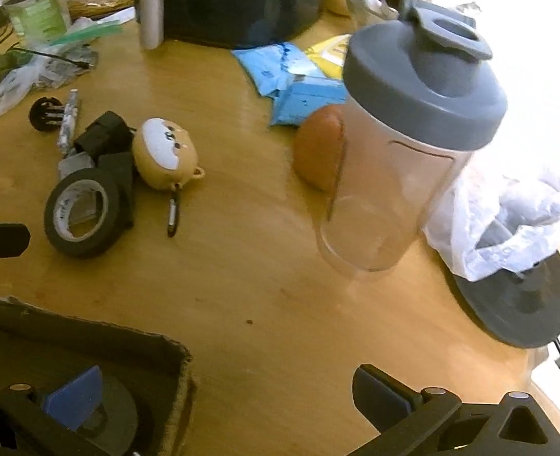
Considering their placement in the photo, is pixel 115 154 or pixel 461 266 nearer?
pixel 461 266

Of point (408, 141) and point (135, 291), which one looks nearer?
point (408, 141)

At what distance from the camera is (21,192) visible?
319mm

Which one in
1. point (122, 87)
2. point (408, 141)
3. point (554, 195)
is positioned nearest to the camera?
point (408, 141)

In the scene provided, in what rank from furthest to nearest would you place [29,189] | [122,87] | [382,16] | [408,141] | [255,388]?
[122,87], [382,16], [29,189], [255,388], [408,141]

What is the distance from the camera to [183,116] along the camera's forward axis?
39.3cm

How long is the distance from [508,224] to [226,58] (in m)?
0.38

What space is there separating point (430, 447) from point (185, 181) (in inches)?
11.16

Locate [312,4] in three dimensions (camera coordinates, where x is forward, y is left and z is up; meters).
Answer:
(0.505, -0.058, 0.333)

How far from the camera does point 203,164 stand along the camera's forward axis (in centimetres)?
35.3

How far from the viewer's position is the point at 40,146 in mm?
358

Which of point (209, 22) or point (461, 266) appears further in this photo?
point (209, 22)

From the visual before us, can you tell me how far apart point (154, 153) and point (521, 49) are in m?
0.37

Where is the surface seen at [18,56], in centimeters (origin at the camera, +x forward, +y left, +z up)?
(42.2, 36.1, 26.3)

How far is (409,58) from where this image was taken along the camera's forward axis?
0.516ft

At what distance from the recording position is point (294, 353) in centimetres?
25.7

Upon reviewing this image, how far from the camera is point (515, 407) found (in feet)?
0.24

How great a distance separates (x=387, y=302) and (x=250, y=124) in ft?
0.74

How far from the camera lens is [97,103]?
40.4 centimetres

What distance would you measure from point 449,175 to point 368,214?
5.9 cm

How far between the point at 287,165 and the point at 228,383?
0.20m

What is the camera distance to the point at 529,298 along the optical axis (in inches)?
11.23

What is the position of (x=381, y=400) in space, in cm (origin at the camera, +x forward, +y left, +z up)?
(10.8, -3.3, -5.2)
